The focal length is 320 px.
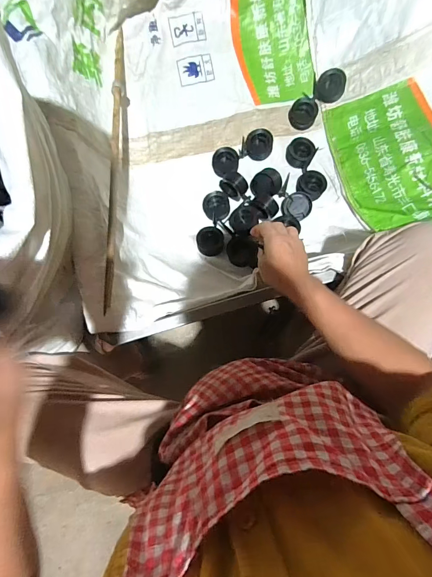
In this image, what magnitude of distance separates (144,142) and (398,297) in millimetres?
635

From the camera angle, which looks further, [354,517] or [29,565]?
[29,565]

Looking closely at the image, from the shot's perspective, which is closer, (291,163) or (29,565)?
(29,565)

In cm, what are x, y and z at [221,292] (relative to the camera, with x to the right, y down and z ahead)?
(1.1, 0.9, 62.4)

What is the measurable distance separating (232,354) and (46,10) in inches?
31.88

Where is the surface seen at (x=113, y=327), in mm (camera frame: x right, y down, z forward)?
(-174, 67, 536)

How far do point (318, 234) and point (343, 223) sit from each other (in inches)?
2.17

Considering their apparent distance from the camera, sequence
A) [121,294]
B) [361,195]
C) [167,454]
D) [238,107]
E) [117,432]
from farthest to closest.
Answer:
[238,107], [361,195], [121,294], [117,432], [167,454]

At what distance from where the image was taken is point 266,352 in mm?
754

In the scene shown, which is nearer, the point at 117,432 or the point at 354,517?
the point at 354,517

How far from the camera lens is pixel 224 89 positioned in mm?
767

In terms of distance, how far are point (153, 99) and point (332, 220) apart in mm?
501

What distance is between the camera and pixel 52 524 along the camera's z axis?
0.757m

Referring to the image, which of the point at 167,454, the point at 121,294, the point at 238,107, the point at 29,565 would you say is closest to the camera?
the point at 29,565

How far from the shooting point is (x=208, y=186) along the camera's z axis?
0.746m

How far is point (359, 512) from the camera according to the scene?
190 millimetres

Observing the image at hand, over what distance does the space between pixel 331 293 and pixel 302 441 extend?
24.3cm

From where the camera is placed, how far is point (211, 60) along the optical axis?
2.549ft

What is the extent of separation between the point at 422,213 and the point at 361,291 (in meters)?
0.283

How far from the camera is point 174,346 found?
2.592 feet

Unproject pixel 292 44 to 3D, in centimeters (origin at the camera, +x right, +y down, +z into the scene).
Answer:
(17.6, -56.1, 76.6)

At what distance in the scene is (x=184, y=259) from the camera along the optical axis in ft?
2.306

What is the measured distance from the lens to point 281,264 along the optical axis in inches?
17.58
